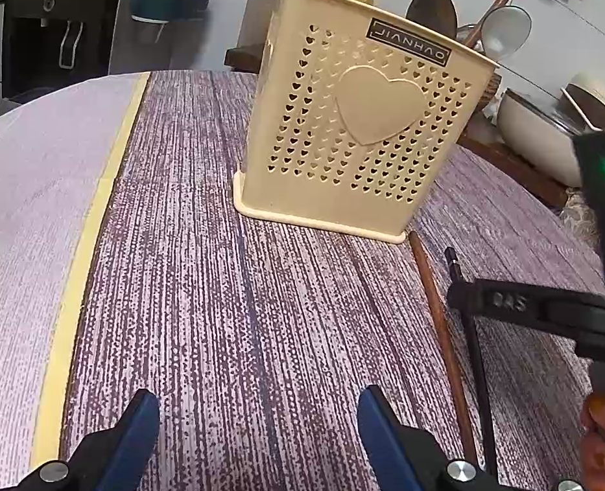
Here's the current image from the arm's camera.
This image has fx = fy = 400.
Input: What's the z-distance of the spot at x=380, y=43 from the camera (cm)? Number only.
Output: 19.9
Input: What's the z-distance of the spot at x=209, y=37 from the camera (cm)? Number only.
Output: 81.4
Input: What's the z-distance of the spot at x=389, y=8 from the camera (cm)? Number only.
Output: 100.4
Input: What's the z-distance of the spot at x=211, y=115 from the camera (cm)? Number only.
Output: 39.2
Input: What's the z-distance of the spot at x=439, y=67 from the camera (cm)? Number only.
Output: 21.0
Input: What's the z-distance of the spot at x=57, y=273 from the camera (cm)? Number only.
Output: 17.4
